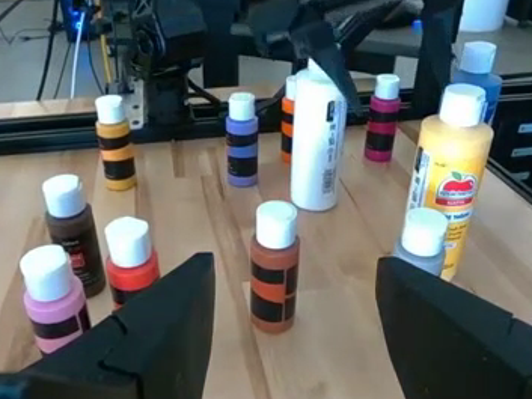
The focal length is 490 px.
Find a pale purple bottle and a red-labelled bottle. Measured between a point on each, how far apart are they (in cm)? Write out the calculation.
Pale purple bottle: pixel (240, 122), depth: about 50.1 cm
Red-labelled bottle: pixel (133, 270), depth: about 30.6 cm
Gap across the image: about 13.4 cm
Depth gap = 50.1 - 30.6 = 19.5 cm
Total distance = sqrt(gap across the image^2 + depth gap^2) = sqrt(13.4^2 + 19.5^2) = 23.7 cm
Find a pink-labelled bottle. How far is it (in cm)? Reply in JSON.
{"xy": [56, 304], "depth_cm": 28.1}
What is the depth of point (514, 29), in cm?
395.5
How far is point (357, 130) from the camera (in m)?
0.660
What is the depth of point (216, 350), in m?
0.348
